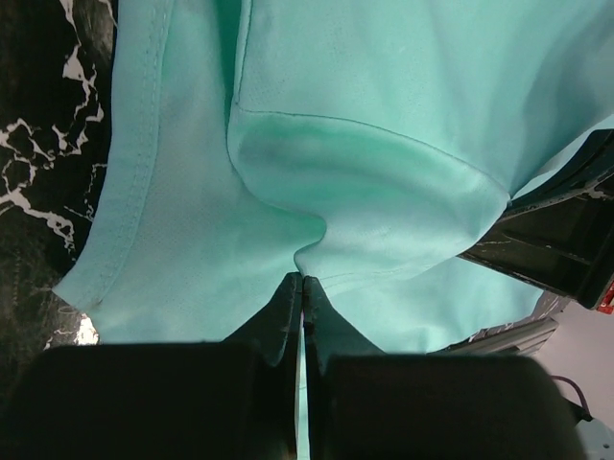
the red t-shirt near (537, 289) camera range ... not in view
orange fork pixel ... orange fork not visible
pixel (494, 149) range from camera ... 9 inches
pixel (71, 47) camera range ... 4 inches
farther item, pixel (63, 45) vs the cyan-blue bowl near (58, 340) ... no cyan-blue bowl in this image
